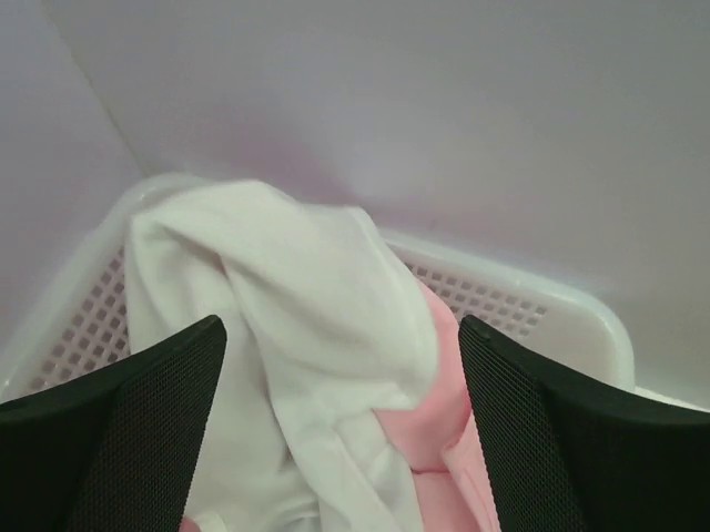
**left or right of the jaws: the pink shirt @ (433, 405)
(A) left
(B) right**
(B) right

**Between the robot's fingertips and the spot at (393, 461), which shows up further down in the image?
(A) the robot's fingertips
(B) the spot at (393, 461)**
(B) the spot at (393, 461)

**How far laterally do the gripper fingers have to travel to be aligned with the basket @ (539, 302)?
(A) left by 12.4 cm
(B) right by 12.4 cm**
(B) right by 12.4 cm

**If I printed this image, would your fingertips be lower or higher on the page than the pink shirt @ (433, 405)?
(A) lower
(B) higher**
(B) higher

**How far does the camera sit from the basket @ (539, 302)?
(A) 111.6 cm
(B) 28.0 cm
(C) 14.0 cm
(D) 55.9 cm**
(B) 28.0 cm

